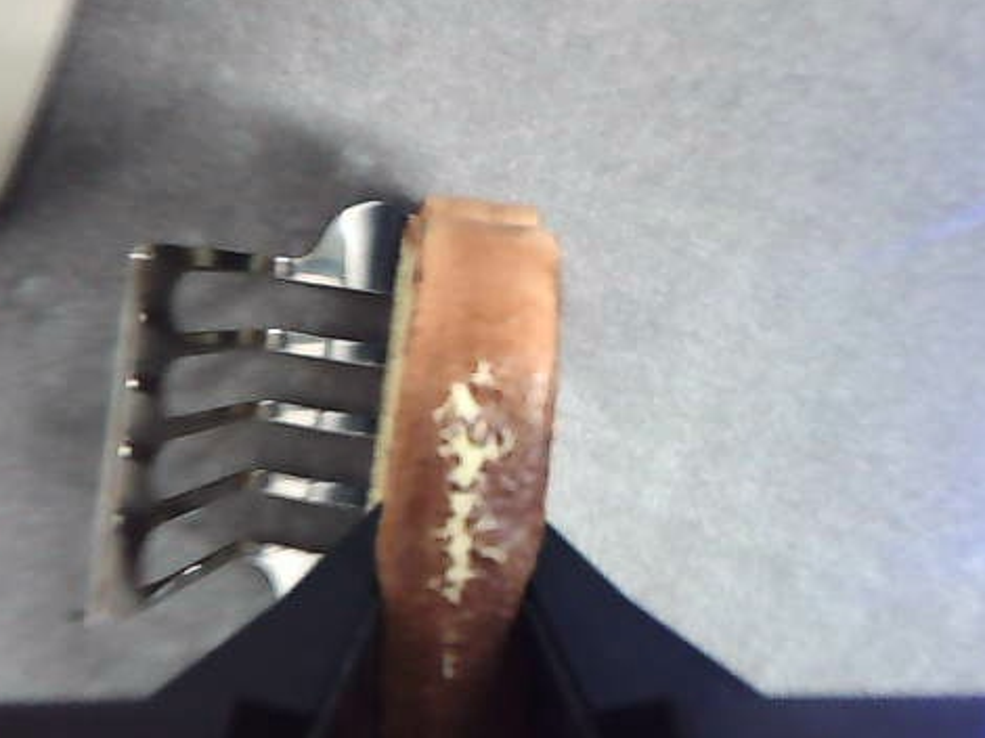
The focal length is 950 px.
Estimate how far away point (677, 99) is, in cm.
24.3
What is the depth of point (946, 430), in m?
0.24
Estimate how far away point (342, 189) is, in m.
0.25
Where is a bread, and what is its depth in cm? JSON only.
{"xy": [470, 380], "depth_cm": 9.2}
